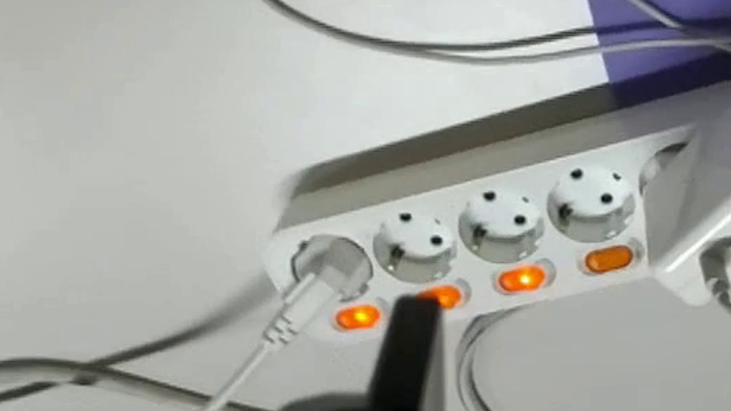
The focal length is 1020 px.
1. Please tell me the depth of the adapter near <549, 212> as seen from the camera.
45.2 centimetres
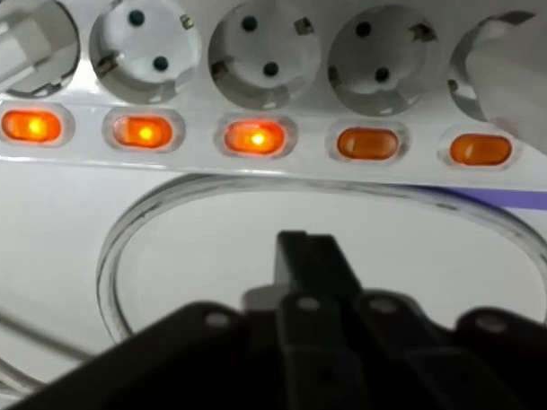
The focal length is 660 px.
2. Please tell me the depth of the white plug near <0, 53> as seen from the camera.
20.5 centimetres
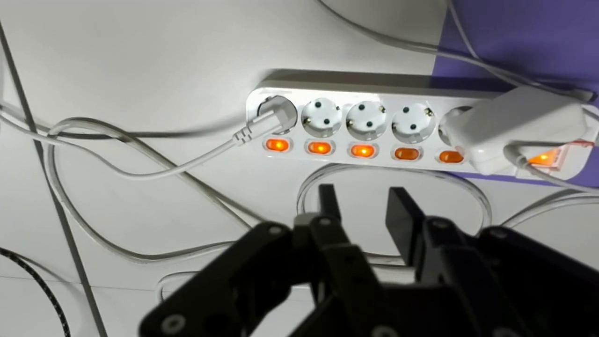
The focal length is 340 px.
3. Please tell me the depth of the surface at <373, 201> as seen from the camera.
39.9 centimetres
